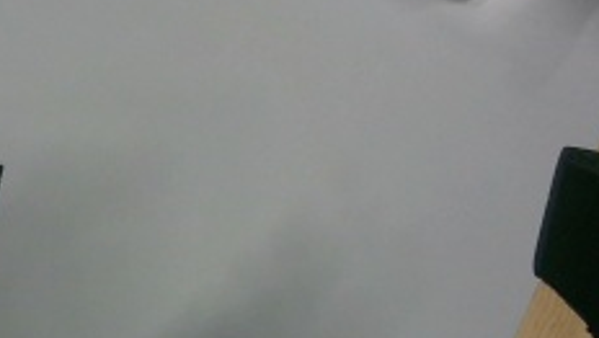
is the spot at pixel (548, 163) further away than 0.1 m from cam yes
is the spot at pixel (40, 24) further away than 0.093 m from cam yes
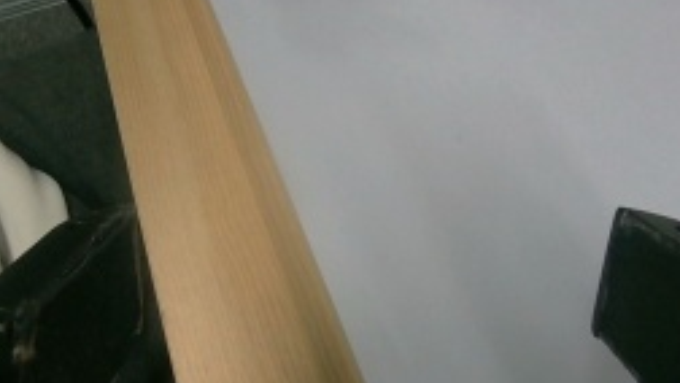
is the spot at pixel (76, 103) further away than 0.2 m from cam yes
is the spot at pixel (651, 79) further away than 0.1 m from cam yes
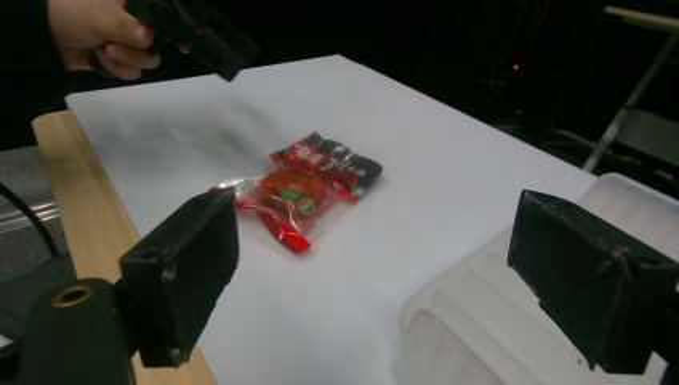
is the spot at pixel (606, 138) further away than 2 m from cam no
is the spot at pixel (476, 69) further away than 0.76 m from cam yes
